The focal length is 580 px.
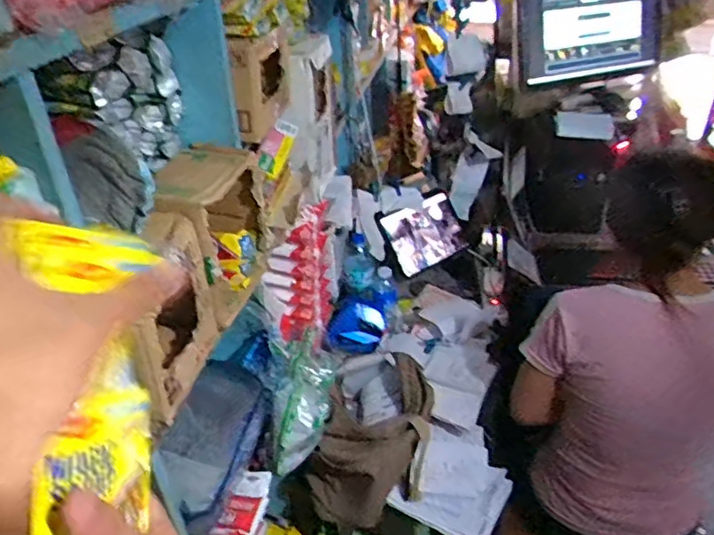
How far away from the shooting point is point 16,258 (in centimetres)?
26.8

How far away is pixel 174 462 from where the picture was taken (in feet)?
2.517

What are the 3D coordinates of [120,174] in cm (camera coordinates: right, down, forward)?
(-25.1, -9.8, 61.9)

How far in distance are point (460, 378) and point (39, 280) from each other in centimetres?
108.5

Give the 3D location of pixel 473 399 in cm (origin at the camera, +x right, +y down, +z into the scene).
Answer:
(24.5, 27.7, 122.9)

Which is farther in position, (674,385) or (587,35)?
(587,35)

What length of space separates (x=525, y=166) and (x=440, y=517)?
3.112 feet

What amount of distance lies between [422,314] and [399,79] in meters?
0.999

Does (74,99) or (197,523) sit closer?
(74,99)

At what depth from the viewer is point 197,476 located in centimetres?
76.7

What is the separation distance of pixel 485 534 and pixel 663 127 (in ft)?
3.709

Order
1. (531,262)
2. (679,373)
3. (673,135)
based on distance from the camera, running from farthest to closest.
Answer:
(673,135), (531,262), (679,373)

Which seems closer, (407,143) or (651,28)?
(651,28)

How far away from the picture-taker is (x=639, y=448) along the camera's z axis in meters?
1.048

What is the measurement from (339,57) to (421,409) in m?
0.775

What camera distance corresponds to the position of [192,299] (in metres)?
0.662

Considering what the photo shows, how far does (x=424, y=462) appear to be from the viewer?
1.102m

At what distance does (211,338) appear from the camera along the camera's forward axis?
0.726m

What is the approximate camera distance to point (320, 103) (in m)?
1.034

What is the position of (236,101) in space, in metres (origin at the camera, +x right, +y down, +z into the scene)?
(-0.159, -0.220, 0.775)

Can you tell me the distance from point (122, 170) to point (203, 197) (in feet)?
0.301

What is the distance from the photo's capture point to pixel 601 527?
111.6 cm

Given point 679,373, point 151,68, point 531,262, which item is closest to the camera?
point 151,68
